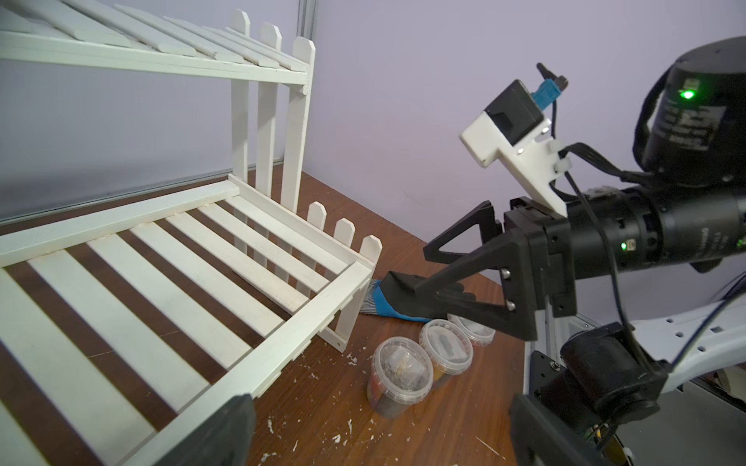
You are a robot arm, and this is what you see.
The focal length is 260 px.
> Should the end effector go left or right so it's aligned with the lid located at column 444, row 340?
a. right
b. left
a.
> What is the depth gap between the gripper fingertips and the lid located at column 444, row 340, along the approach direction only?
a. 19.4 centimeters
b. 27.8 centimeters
a.
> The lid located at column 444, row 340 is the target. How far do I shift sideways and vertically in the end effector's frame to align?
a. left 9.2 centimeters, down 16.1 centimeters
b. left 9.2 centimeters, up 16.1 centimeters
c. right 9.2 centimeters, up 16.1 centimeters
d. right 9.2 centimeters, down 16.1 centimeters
d.
